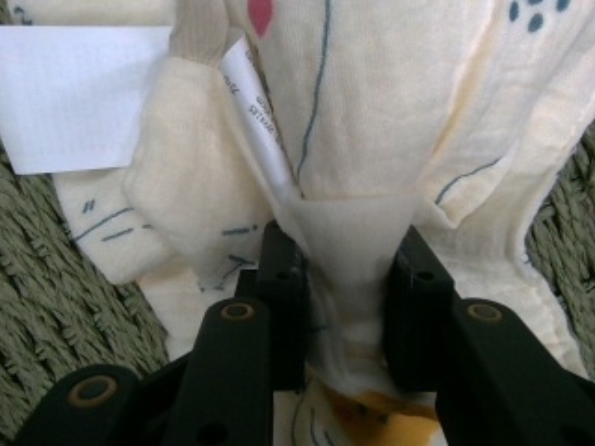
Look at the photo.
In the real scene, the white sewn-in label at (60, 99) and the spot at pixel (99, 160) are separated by 1.6 centimetres, point to point.
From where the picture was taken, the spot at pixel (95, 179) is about 9.6 centimetres away.
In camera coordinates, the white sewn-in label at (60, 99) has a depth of 9.1 centimetres.
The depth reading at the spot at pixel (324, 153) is 8.0 centimetres.
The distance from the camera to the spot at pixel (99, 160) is 9.4 centimetres.
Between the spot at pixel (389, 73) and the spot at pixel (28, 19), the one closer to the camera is the spot at pixel (389, 73).
